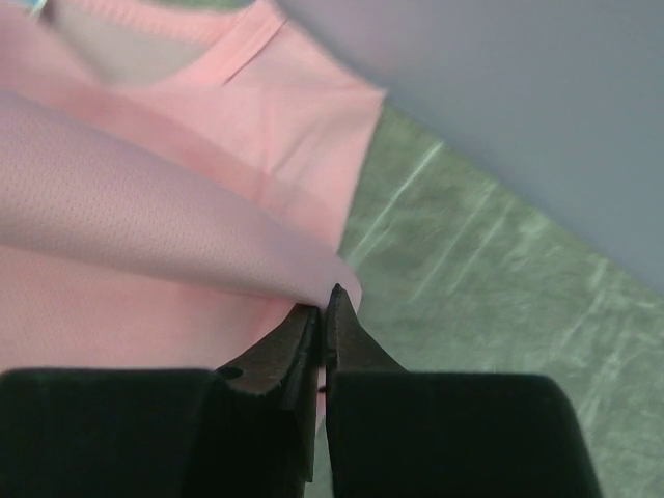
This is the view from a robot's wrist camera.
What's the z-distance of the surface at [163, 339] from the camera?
Somewhere near 17 centimeters.
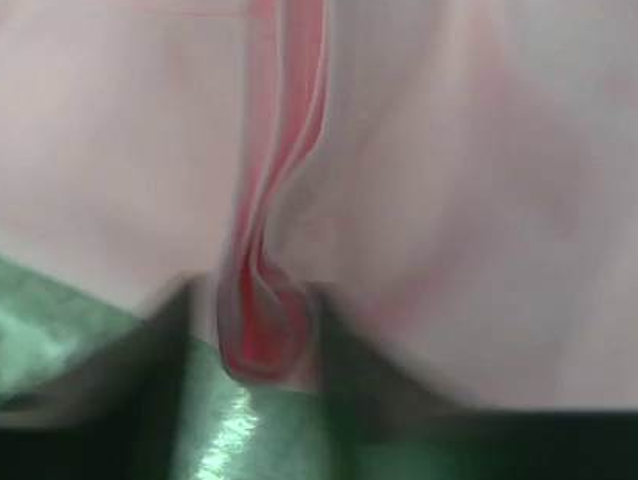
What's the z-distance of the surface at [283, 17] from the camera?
Somewhere near 18 centimeters.
